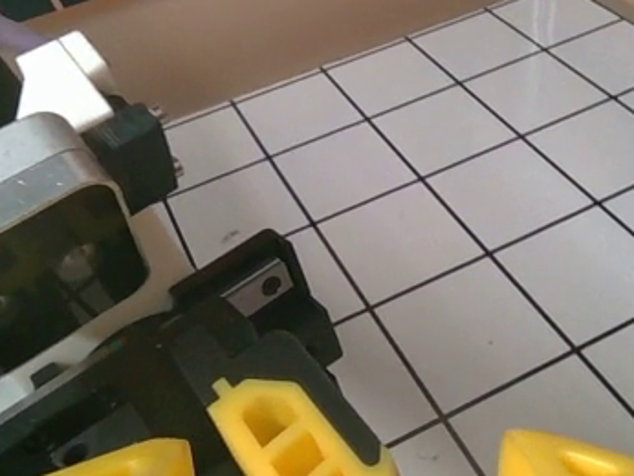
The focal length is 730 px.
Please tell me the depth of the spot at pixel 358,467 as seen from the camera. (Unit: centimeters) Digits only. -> 15
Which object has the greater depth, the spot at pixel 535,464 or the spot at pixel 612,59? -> spot at pixel 612,59
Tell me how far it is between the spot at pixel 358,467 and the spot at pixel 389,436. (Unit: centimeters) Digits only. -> 31
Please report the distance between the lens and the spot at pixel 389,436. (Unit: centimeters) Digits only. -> 45
